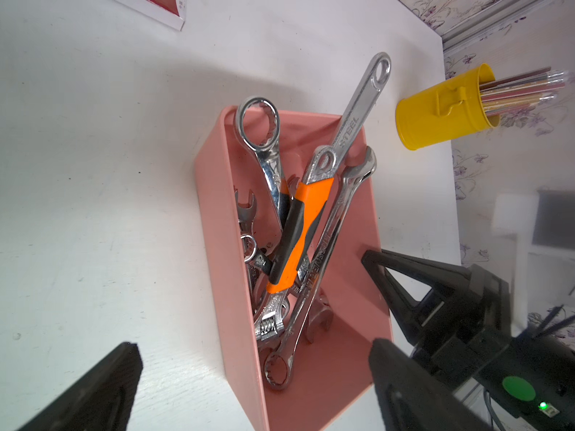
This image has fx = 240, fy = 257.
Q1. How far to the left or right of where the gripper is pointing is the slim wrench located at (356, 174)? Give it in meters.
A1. Just about 0.091 m to the right.

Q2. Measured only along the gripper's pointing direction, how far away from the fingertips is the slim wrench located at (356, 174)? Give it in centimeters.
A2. The slim wrench located at (356, 174): 15.4 cm.

